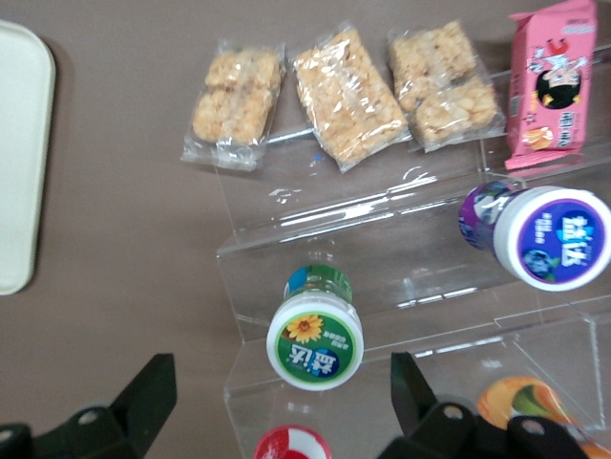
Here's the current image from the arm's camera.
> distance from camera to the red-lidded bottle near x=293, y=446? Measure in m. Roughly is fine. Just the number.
0.22
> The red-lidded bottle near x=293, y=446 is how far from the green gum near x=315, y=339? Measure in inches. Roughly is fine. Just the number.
3
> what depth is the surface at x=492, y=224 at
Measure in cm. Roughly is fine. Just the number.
21
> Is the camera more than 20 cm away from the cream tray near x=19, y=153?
Yep.
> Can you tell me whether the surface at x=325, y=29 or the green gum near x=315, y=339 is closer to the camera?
green gum near x=315, y=339
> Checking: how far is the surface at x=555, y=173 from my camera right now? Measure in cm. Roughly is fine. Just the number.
33
